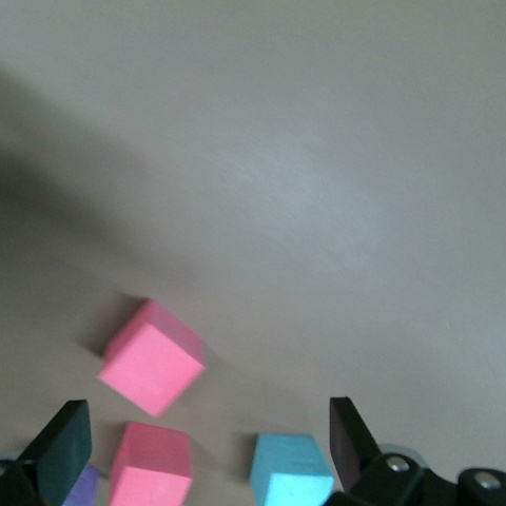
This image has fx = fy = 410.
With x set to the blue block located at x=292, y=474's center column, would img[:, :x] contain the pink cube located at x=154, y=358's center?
yes
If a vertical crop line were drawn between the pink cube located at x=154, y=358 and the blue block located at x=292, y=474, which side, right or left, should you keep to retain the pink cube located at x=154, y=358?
left
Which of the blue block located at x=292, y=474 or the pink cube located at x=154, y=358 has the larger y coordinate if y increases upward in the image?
the pink cube
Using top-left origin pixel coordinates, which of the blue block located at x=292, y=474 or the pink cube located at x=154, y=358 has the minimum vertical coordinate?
the pink cube
